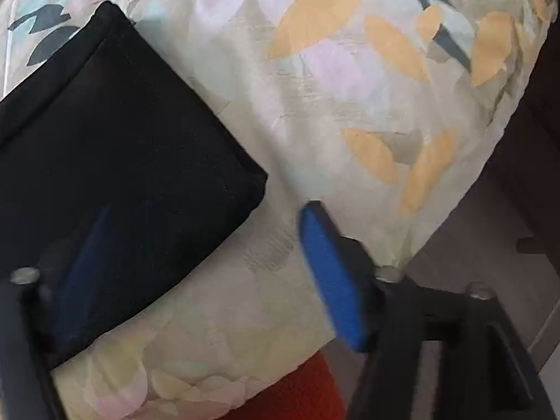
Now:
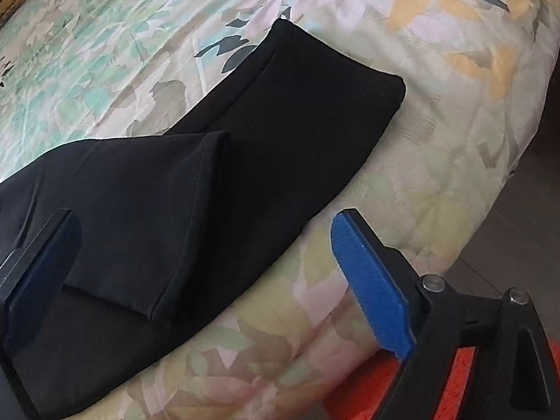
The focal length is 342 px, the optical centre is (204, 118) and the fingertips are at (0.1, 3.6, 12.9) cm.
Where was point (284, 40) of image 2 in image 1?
[107, 40]
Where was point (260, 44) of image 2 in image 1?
[80, 29]
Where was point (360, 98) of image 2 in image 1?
[195, 179]
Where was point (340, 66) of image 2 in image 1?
[178, 107]
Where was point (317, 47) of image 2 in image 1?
[149, 62]
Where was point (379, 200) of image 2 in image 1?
[184, 334]
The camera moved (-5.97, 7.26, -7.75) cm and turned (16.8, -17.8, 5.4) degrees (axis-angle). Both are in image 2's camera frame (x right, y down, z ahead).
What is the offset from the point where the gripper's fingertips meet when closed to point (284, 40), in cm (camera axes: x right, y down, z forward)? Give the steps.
Same point in image 1: (107, 40)
Lens distortion: small
Without the rotation = (107, 40) rotated by (-16.8, 17.8, -5.4) degrees = (215, 147)
Parallax in y = 147 - 40 = 107 px
Pixels from centre = 147 - 118 = 29 px
Depth = (focal length · move down - pixels from centre · move ahead) / parallax = (342 · 7.26 - 29 · (-7.75)) / 107 = (2482.92 - (-224.75)) / 107 = 2707.67 / 107 = 25.3 cm
Right of the camera ≈ 6.1 cm
Down from the camera ≈ -6.0 cm
From the fingertips = (right, down, depth) - fingertips = (6.1, -6.0, 25.3) - (0.1, 3.6, 12.9) = (6.0, -9.6, 12.4) cm
Between the fingers? no
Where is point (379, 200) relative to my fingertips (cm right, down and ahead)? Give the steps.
Same point in image 1: (184, 334)
Lens distortion: large, but it has little effect on this depth
Without the rotation = (184, 334) rotated by (-16.8, 17.8, -5.4) degrees = (338, 525)
Parallax in y = 525 - 200 = 325 px
Pixels from centre = 525 - 118 = 407 px
Depth = (focal length · move down - pixels from centre · move ahead) / parallax = (342 · 7.26 - 407 · (-7.75)) / 325 = (2482.92 - (-3154.25)) / 325 = 5637.17 / 325 = 17.3 cm
Right of the camera ≈ 10.0 cm
Down from the camera ≈ 4.7 cm
From the fingertips = (right, down, depth) - fingertips = (10.0, 4.7, 17.3) - (0.1, 3.6, 12.9) = (9.9, 1.1, 4.4) cm
Between the fingers? no
